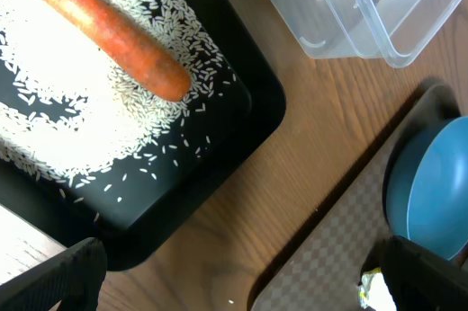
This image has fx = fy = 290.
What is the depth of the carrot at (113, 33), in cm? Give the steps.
Real size ≈ 2.5 cm
Edge pixels: (101, 48), (126, 19)
Apparent size = √((126 - 101)² + (48 - 19)²) = 38 px
Depth = focal length · real size / apparent size = 290 · 2.5 / 38 = 19.1 cm
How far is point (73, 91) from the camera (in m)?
0.198
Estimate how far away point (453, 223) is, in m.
0.428
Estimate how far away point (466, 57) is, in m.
0.424
